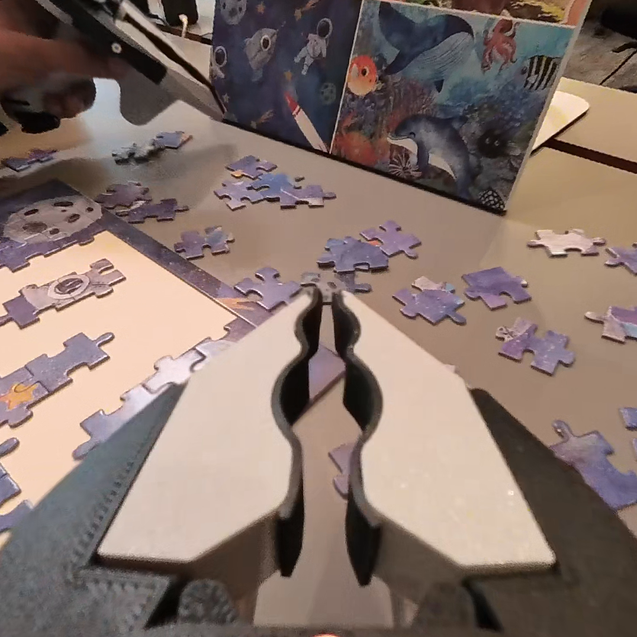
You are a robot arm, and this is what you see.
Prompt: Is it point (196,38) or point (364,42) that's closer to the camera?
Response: Point (364,42).

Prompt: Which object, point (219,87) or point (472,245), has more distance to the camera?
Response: Point (219,87).

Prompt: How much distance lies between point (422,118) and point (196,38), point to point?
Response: 47.6 cm.

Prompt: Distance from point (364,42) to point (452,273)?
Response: 19.4 cm.

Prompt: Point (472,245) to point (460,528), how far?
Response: 26.3 cm.

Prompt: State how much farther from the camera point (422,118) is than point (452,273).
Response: 6.0 cm.

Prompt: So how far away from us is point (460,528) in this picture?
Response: 6.6 cm.

